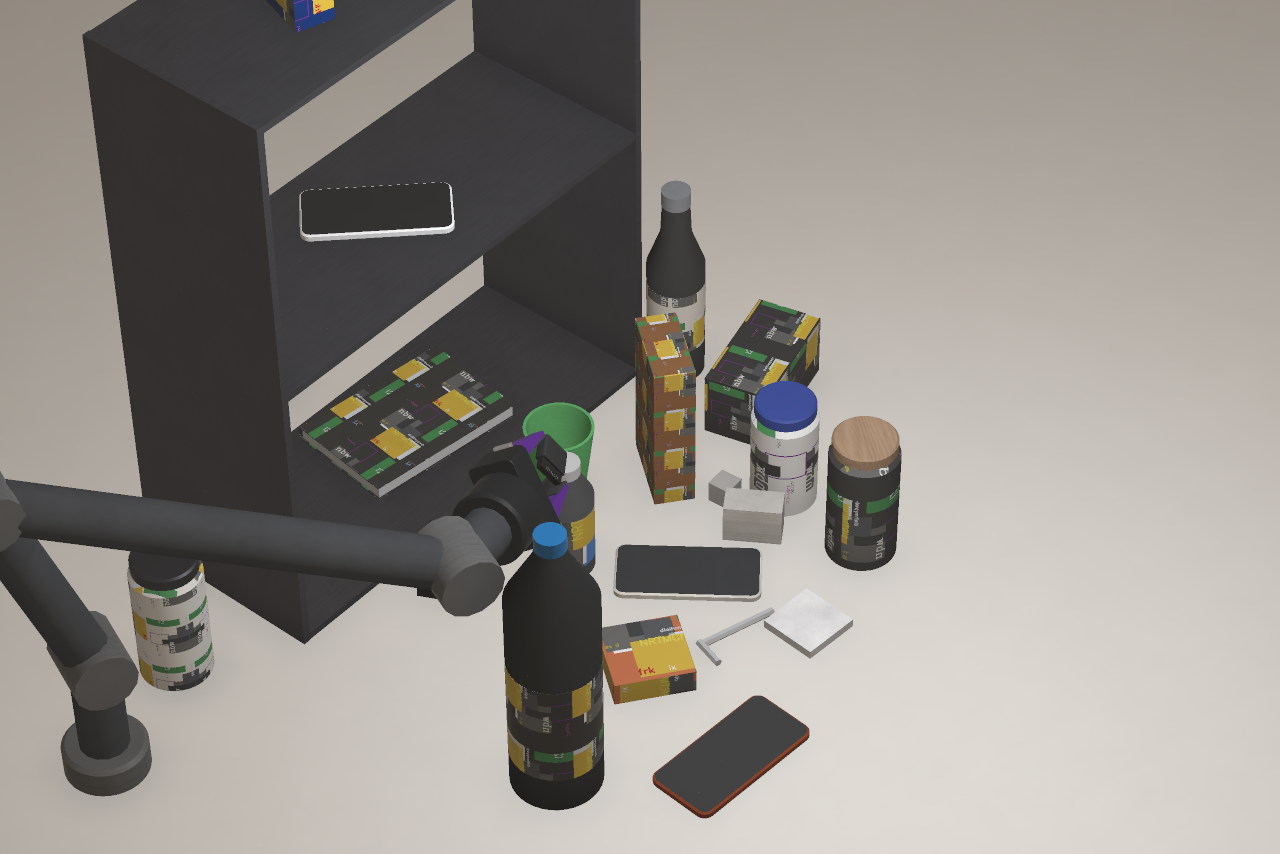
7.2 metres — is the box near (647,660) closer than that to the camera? yes
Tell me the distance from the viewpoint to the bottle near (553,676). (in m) 3.35
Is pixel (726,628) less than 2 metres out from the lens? no
